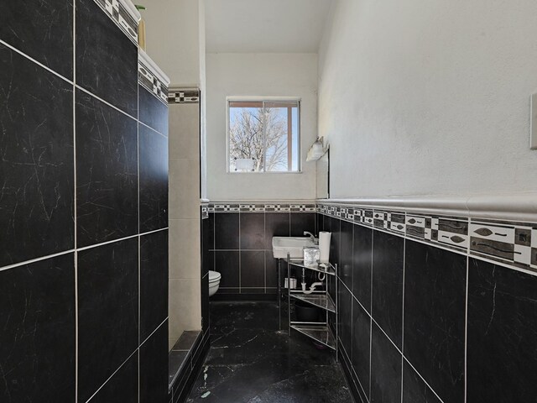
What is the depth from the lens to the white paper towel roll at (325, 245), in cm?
240.8
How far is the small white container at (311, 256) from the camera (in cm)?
240.2
